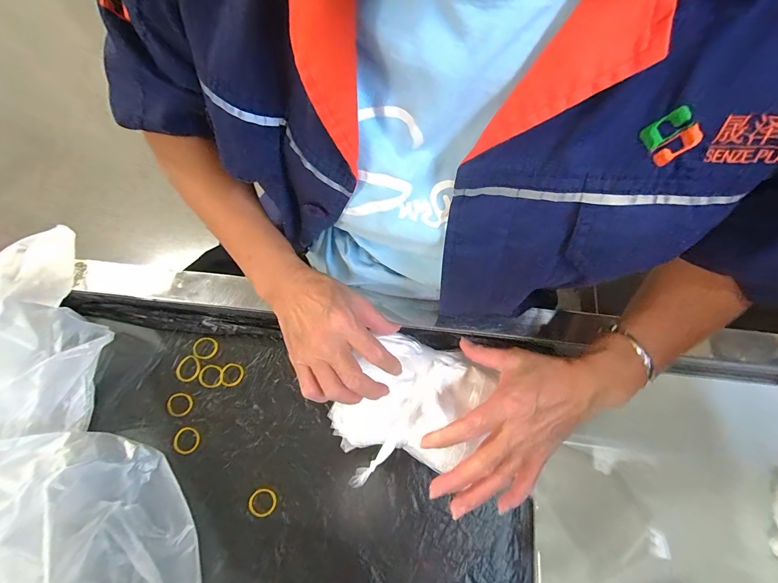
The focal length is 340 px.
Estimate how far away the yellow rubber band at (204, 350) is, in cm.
40.3
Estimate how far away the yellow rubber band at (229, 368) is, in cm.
39.2
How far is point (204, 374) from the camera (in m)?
0.39
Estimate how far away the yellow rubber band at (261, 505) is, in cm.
34.8
